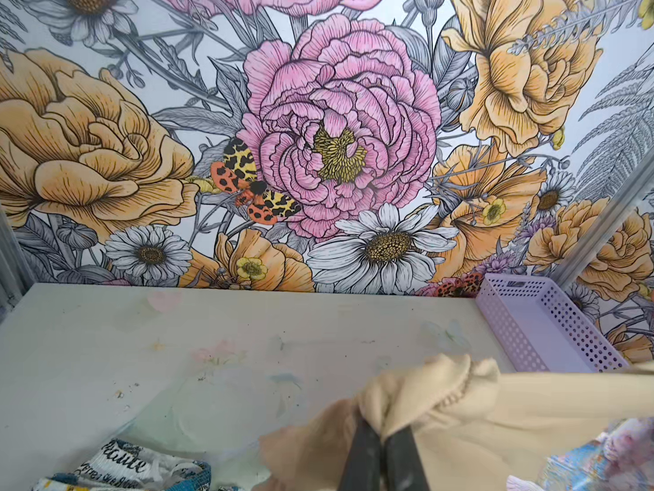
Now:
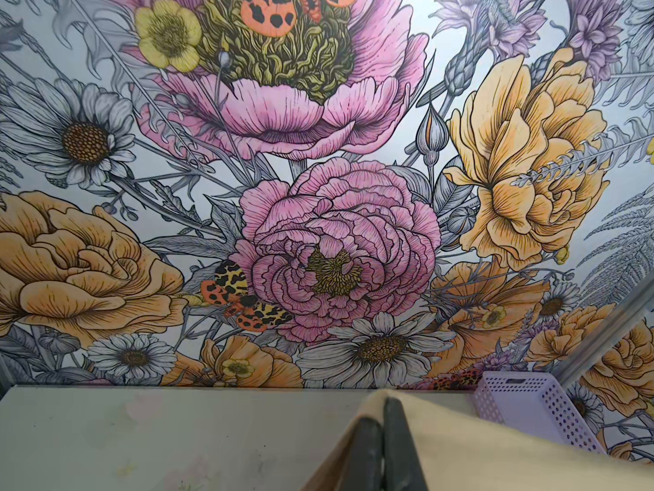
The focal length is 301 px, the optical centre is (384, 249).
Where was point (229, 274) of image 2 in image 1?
[238, 155]
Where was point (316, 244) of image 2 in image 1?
[320, 121]
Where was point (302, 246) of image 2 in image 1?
[307, 122]
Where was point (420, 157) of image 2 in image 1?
[418, 16]
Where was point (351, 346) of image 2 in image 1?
[358, 244]
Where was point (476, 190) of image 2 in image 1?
[474, 57]
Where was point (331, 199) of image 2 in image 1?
[332, 65]
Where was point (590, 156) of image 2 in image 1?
[583, 19]
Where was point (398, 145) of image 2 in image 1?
[396, 0]
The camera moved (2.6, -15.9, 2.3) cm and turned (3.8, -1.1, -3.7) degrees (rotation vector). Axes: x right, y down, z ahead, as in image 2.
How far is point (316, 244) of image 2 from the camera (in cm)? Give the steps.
Same point in image 1: (320, 121)
Lens distortion: small, but non-square pixels can throw off triangulation
Depth by eye ≈ 47.2 cm
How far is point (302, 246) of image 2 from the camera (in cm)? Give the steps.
Same point in image 1: (307, 122)
Lens distortion: small, but non-square pixels can throw off triangulation
Depth by eye ≈ 46.8 cm
